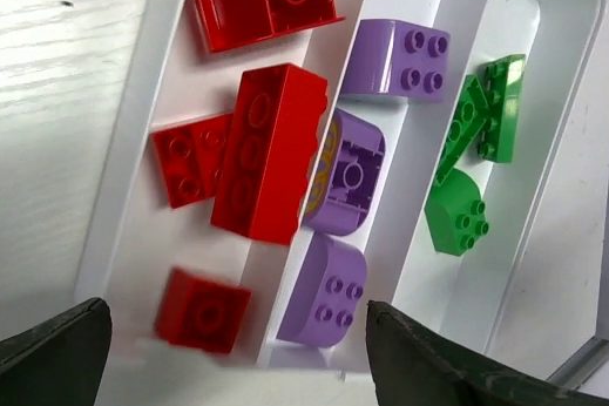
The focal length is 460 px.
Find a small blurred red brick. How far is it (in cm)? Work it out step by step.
Pixel: (204, 311)
Endpoints: (160, 301), (241, 326)
Span in the image = √((241 - 160)² + (326 - 301)²) = 85 px
True span ≈ 3.9 cm
Depth = focal length × true span / span in the image = 460 × 3.9 / 85 = 21.1 cm
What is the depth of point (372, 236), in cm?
27.4
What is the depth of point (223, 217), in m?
0.185
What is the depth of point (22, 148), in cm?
17.2
